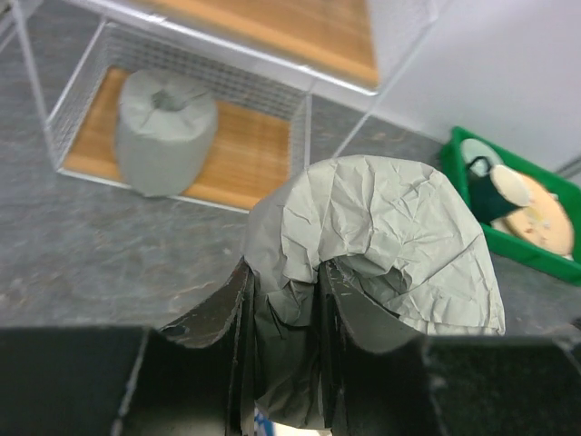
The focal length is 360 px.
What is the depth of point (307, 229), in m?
0.125
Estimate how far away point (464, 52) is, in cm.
63.8
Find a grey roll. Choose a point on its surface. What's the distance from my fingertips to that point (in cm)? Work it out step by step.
Where the fingertips would meet: pixel (291, 264), depth ≈ 14.9 cm
Grey roll: pixel (168, 111), depth ≈ 37.9 cm
Forward = object depth - fingertip depth = 37.9 - 14.9 = 23.0 cm
Right of the fingertips ≈ -13.5 cm
Down from the fingertips ≈ -13.5 cm
Total distance = √(forward² + right² + down²) = √(23.0² + (-13.5)² + (-13.5)²) = 29.9 cm
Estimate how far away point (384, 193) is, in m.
0.133
